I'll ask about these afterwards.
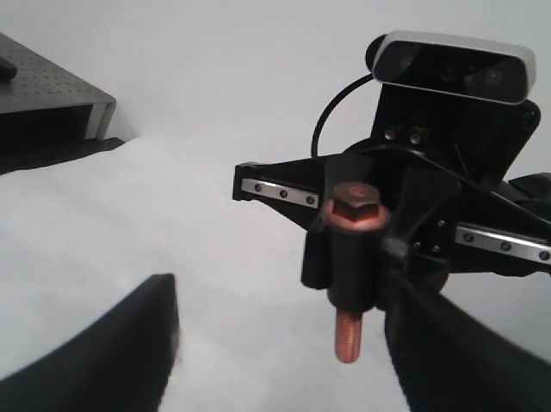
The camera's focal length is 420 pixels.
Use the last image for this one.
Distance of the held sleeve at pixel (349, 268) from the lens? approximately 13.3 cm
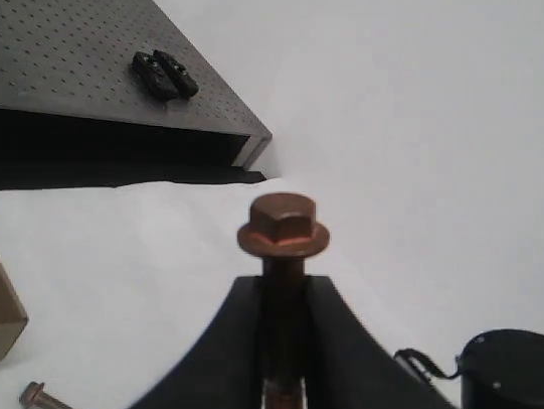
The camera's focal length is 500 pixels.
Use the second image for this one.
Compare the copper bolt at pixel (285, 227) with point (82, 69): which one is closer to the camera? the copper bolt at pixel (285, 227)
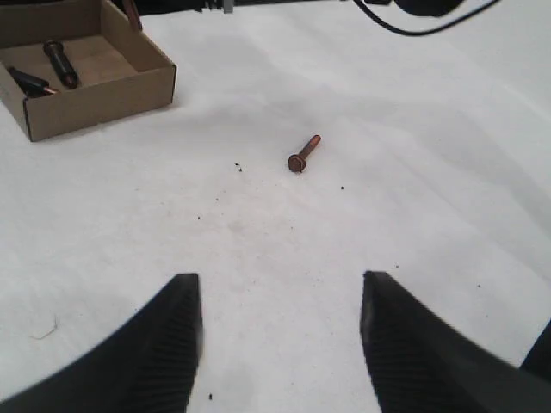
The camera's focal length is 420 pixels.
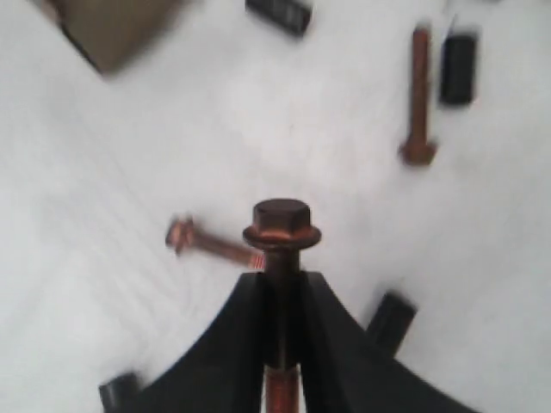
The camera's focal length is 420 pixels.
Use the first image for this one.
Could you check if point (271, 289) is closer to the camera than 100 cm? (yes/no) yes
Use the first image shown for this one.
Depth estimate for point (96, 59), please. approximately 79.8 cm
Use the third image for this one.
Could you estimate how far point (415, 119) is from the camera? approximately 60.4 cm
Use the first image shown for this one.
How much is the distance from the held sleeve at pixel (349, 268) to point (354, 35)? approximately 62.2 cm
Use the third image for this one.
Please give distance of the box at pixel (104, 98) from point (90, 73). approximately 9.0 cm
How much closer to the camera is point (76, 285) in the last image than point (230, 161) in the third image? 22.2 cm
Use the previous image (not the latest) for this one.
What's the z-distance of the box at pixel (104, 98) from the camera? approximately 40.8 cm
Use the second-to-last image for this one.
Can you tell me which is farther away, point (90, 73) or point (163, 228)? point (90, 73)
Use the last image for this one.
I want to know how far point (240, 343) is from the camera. approximately 8.0 cm
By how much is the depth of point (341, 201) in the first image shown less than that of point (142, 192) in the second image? 49.5 cm
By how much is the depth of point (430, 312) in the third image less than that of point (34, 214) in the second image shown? 41.3 cm
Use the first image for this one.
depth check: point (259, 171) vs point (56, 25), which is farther point (56, 25)
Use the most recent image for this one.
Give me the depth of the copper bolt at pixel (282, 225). approximately 10.0 cm
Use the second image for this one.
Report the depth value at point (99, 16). approximately 82.0 cm
